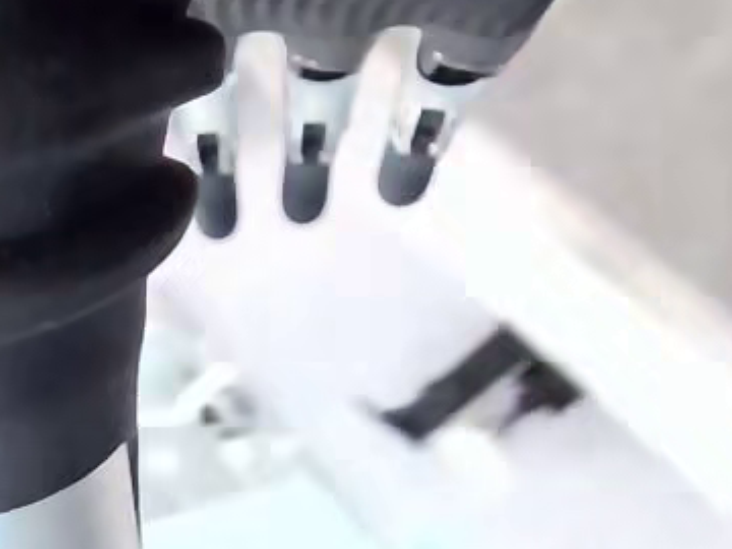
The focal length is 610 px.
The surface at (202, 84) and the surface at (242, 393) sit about 0.786 metres from each other.
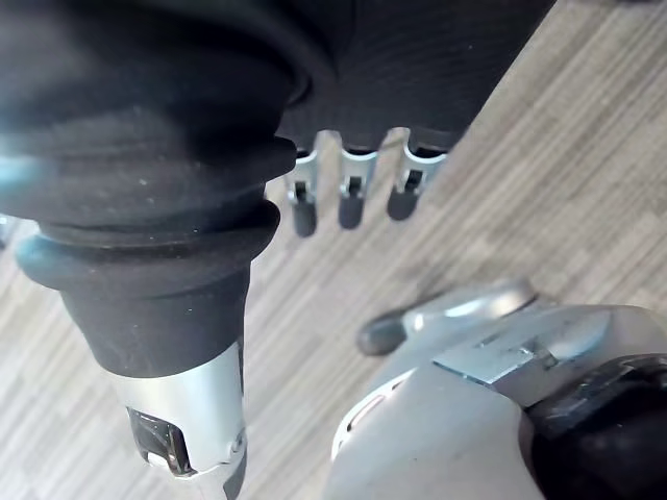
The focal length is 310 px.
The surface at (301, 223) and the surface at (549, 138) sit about 0.490 metres from each other.
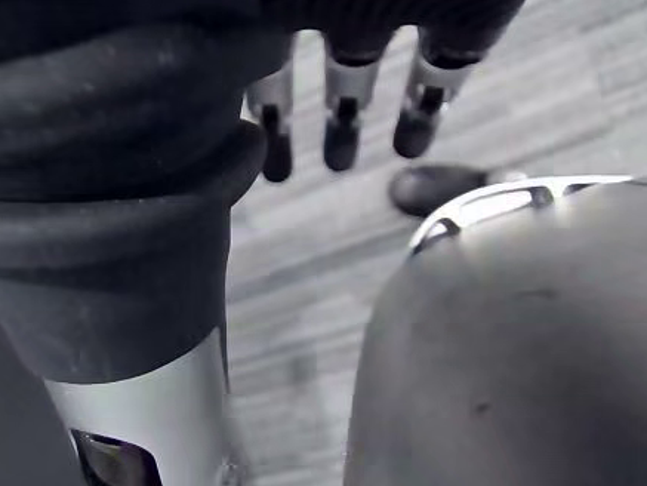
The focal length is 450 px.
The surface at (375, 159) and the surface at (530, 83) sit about 0.190 metres from each other.
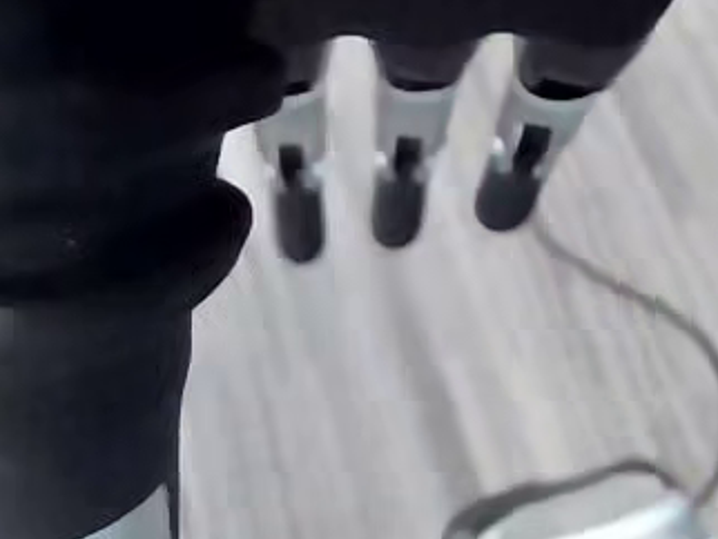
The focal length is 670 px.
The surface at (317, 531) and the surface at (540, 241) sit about 0.329 metres from each other.
